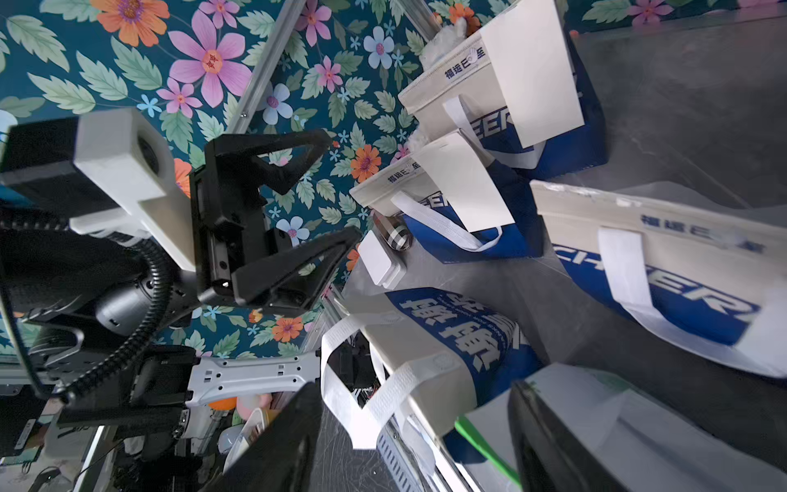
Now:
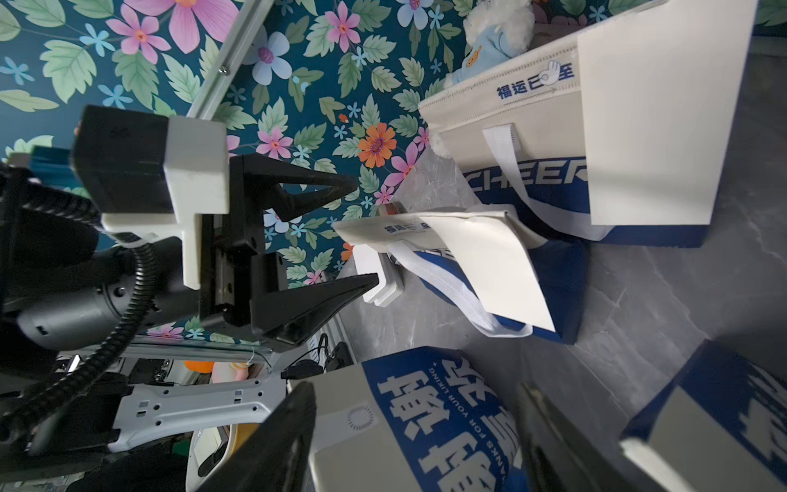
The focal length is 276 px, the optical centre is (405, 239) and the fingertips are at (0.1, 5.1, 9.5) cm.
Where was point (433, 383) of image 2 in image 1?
[442, 304]
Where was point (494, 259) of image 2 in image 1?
[462, 174]
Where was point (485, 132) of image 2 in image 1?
[444, 105]
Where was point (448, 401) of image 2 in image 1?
[455, 310]
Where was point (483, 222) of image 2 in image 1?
[449, 144]
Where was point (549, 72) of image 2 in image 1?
[471, 55]
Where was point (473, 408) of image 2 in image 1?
[475, 312]
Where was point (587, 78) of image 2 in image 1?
[492, 53]
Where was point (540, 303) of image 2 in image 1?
[502, 206]
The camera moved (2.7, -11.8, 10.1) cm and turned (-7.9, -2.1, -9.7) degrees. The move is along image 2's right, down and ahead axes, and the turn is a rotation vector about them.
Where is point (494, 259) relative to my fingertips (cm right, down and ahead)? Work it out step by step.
In image 1: (462, 174)
Lens distortion: small
Without the rotation = (462, 174) rotated by (7.9, 2.1, 9.7) degrees = (489, 144)
Parallax in y = 144 - 259 = -115 px
Pixels from centre = 144 - 239 = -95 px
Depth = (focal length × move down - pixels from centre × move ahead) / parallax = (276 × (-11.8) - (-95) × 10.1) / (-115) = (-3256.8 - (-959.5)) / (-115) = -2297.3 / (-115) = 20.0 cm
Right of the camera ≈ 6.4 cm
Down from the camera ≈ 1.3 cm
From the fingertips = (right, down, depth) - fingertips = (6.4, 1.3, 20.0) - (0.1, 5.1, 9.5) = (6.3, -3.8, 10.5) cm
Between the fingers? no
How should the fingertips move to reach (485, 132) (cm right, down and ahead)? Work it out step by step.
In image 1: (444, 105)
Lens distortion: small, but non-square pixels can throw off triangulation
Depth ≈ 23.9 cm
Right of the camera ≈ 6.8 cm
Down from the camera ≈ -8.7 cm
From the fingertips = (right, down, depth) - fingertips = (6.8, -8.7, 23.9) - (0.1, 5.1, 9.5) = (6.7, -13.8, 14.4) cm
Between the fingers? no
